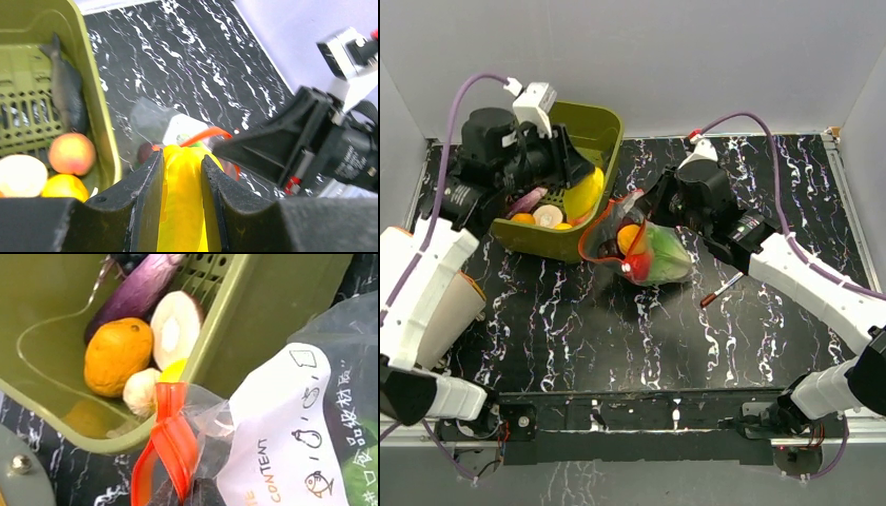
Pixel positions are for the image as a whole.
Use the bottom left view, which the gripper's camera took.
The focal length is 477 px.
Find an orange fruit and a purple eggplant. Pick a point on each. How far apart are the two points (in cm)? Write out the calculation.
Orange fruit: pixel (116, 355), depth ≈ 44.2 cm
Purple eggplant: pixel (146, 275), depth ≈ 45.3 cm
Difference in the image plane ≈ 8.3 cm
Depth difference = 45.3 - 44.2 = 1.1 cm
Total distance = sqrt(difference in the image plane^2 + depth difference^2) = sqrt(8.3^2 + 1.1^2) = 8.4 cm
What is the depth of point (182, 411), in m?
0.15
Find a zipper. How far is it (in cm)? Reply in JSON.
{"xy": [168, 438], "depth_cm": 13.2}
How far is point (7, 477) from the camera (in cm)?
51.7
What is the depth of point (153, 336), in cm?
45.7
